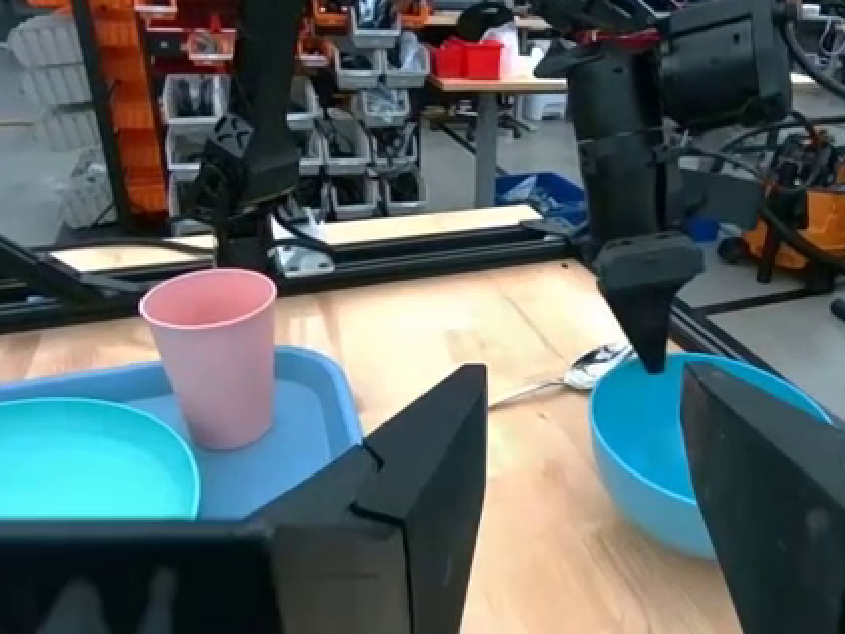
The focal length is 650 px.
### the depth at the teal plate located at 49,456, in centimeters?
41.1

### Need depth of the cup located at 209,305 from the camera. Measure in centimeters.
45.2

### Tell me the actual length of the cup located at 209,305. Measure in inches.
4.8

